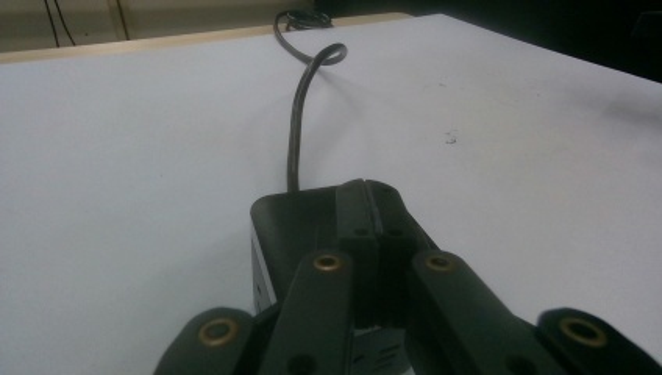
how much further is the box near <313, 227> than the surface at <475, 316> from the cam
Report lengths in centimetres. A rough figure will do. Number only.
5

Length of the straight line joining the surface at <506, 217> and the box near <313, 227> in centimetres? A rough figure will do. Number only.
18

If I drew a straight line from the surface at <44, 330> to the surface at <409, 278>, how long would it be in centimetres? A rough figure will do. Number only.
16

